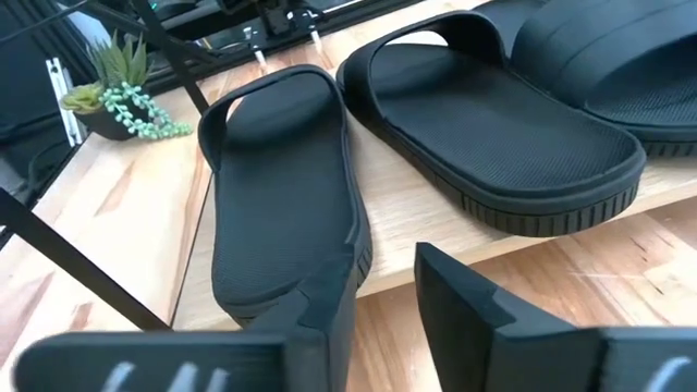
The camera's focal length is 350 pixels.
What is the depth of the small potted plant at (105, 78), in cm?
49.8
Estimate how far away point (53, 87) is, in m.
0.62
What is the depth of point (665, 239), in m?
0.20
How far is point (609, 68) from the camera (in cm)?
18.8
